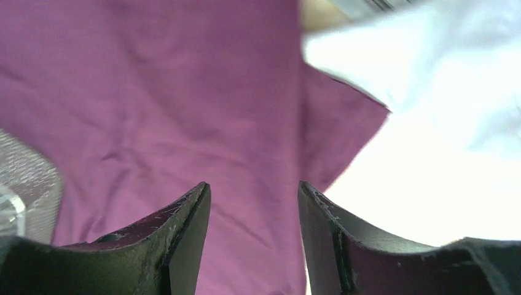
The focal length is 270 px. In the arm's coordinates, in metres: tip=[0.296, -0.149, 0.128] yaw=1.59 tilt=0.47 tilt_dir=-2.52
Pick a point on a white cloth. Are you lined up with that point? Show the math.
White cloth: at (429, 184)
Going straight down, the gripper lands at: (288, 118)
Gap right in the image ≈ 0.131 m
Gap up in the image ≈ -0.049 m
Image right, in the arm's axes = (cos(yaw), sin(yaw)) = (cos(1.59), sin(1.59)) = (-0.019, 1.000)
Image up, in the arm's axes = (-sin(yaw), cos(yaw)) = (-1.000, -0.019)
Move = gap right × image right + gap up × image up = 0.131 × (-0.019, 1.000) + (-0.049) × (-1.000, -0.019) = (0.047, 0.132) m
Goal = tip + move = (0.296, -0.149) + (0.047, 0.132) = (0.343, -0.017) m
Distance to move = √(0.047² + 0.132²) = 0.140 m
Lined up (within 0.02 m)? 0.140 ≥ 0.02, so no
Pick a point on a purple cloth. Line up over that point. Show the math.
Purple cloth: at (163, 94)
Going straight down, the gripper lands at: (288, 118)
Gap right in the image ≈ -0.128 m
Gap up in the image ≈ 0.009 m
Image right, in the arm's axes = (cos(yaw), sin(yaw)) = (cos(1.59), sin(1.59)) = (-0.019, 1.000)
Image up, in the arm's axes = (-sin(yaw), cos(yaw)) = (-1.000, -0.019)
Move = gap right × image right + gap up × image up = -0.128 × (-0.019, 1.000) + 0.009 × (-1.000, -0.019) = (-0.007, -0.128) m
Goal = tip + move = (0.296, -0.149) + (-0.007, -0.128) = (0.289, -0.277) m
Distance to move = √((-0.007)² + (-0.128)²) = 0.128 m
Lined up before the move (within 0.02 m)? 0.128 ≥ 0.02, so no
